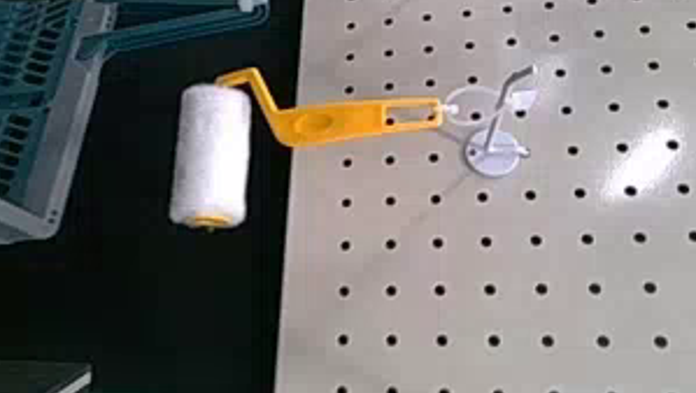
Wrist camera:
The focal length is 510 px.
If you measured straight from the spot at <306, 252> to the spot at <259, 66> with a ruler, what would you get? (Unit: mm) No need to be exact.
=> Approx. 169 mm.
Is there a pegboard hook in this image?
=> Yes.
